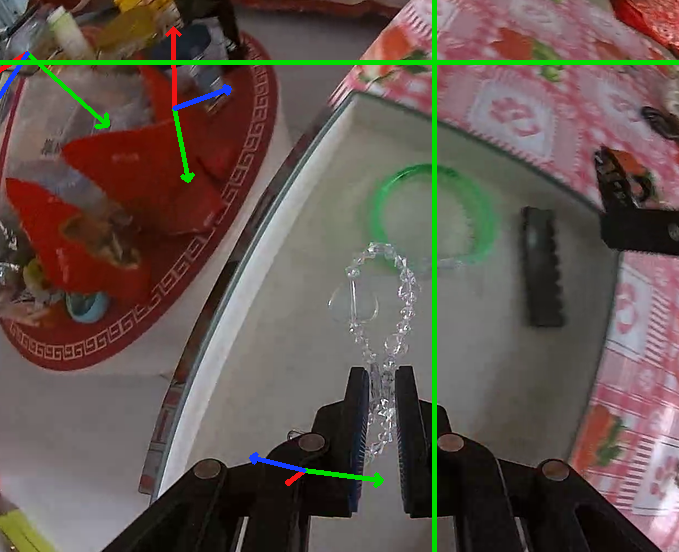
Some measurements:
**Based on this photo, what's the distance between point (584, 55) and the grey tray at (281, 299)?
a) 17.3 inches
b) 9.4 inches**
a

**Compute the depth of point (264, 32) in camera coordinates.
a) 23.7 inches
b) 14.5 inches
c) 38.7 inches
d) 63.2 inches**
c

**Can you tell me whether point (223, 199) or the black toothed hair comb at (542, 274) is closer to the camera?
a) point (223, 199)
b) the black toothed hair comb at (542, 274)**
b

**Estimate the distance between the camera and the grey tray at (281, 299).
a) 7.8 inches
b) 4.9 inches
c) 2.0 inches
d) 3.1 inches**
a

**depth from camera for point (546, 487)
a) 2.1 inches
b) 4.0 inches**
a

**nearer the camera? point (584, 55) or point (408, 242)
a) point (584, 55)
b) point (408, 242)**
b

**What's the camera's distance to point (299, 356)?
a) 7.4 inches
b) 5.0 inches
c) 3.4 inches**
a

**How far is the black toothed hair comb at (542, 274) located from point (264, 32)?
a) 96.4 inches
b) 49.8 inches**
b

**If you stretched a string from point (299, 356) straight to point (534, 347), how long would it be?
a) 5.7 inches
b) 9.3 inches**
a

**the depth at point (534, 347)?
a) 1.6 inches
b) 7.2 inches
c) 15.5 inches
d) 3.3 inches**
b

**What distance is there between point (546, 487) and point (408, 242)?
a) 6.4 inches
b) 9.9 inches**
a

